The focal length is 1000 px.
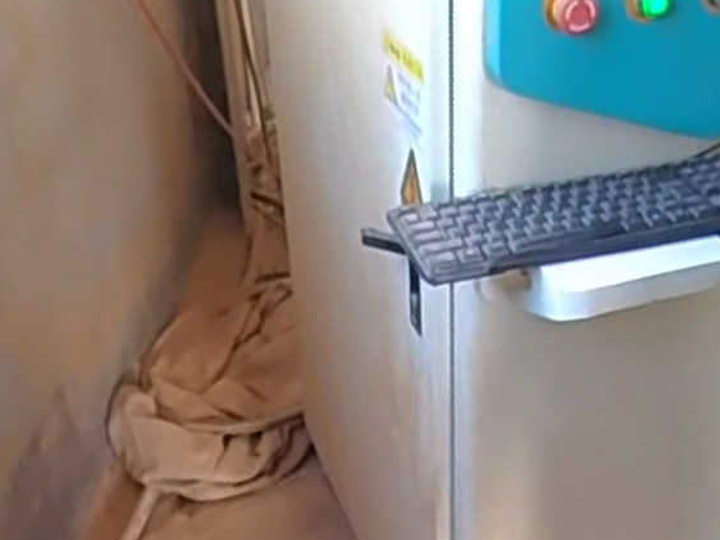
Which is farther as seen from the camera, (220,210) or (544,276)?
(220,210)

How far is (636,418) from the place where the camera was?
3.818ft

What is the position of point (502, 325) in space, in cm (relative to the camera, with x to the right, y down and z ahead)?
(14.7, 5.7, 102.0)

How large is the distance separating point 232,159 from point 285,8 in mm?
1407

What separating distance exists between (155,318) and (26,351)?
663 millimetres

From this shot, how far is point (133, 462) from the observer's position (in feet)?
6.847

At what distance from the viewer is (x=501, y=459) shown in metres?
1.126

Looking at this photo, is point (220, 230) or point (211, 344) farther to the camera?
point (220, 230)

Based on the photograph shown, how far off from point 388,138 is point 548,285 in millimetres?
323

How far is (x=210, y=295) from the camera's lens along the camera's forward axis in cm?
261.5

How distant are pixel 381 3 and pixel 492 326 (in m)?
0.354

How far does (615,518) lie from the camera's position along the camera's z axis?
4.124 ft

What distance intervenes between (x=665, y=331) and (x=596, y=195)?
0.236 m

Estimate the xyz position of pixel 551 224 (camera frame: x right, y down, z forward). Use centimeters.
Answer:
(17.2, -4.1, 88.7)

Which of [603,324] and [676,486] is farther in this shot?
[676,486]

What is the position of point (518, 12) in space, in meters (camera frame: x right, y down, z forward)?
(0.136, -0.221, 0.850)

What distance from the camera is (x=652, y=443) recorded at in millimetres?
1197

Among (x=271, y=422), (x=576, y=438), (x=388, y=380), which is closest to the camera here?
(x=576, y=438)

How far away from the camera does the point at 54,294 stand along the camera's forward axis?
1866 millimetres

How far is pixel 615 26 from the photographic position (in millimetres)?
876

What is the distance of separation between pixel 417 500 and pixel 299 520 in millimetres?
764

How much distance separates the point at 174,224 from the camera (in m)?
2.567

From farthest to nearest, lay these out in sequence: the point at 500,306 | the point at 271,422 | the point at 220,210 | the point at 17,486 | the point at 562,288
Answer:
the point at 220,210 > the point at 271,422 > the point at 17,486 > the point at 500,306 > the point at 562,288
